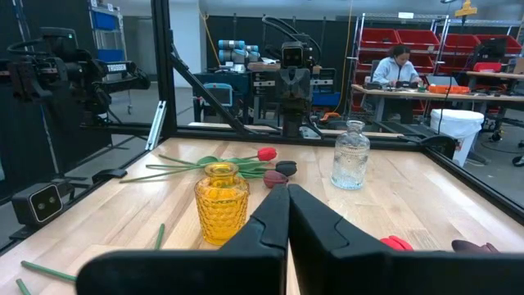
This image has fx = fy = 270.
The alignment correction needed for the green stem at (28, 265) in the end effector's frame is 28.2 centimetres to the left and 17.6 centimetres down.
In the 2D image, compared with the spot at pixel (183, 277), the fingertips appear higher.
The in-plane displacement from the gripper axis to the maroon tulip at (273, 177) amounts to 0.8 centimetres to the right and 17.0 centimetres down.
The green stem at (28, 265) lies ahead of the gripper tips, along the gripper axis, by 13.9 centimetres.
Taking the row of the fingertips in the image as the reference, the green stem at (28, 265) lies below it.
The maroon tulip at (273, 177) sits 39.2 centimetres from the gripper's fingertips.
